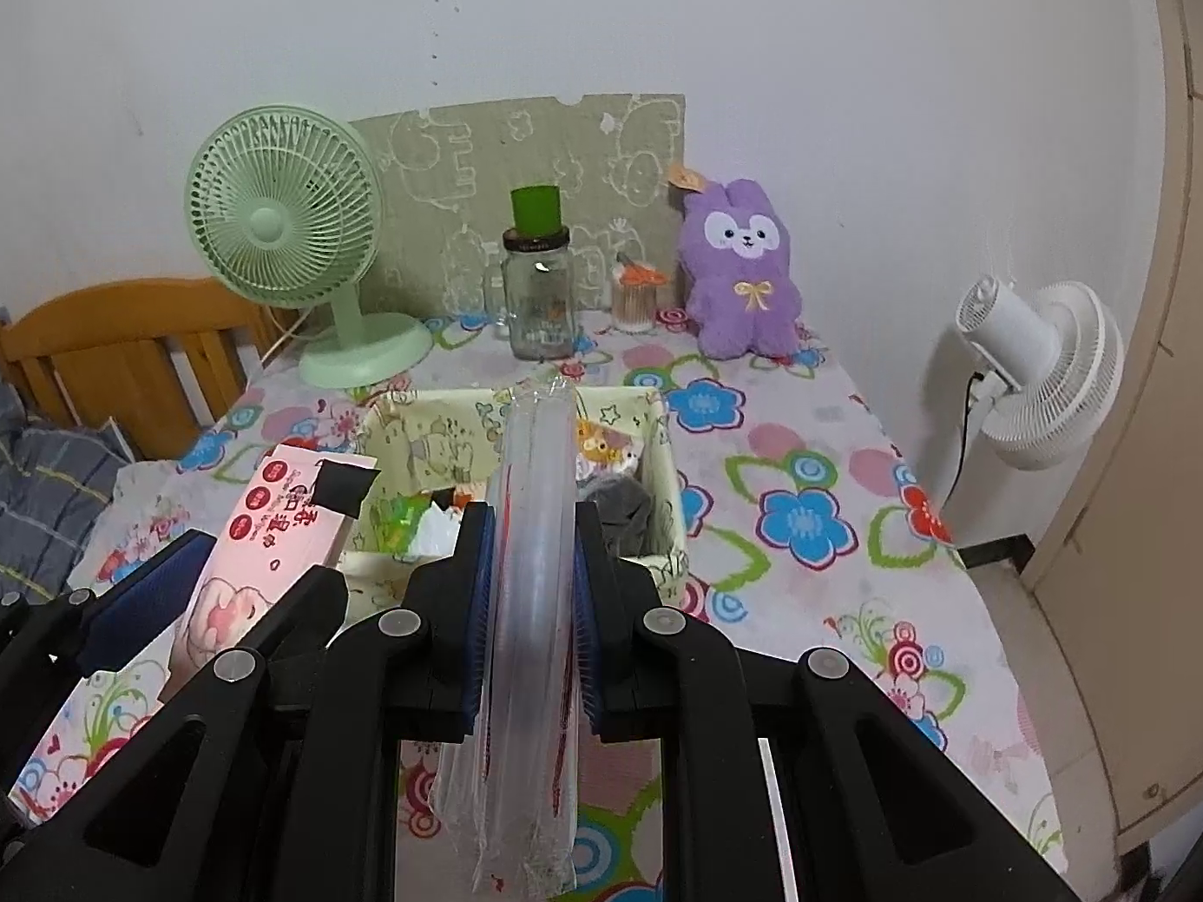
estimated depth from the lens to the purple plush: 54 cm
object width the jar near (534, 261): 7 cm
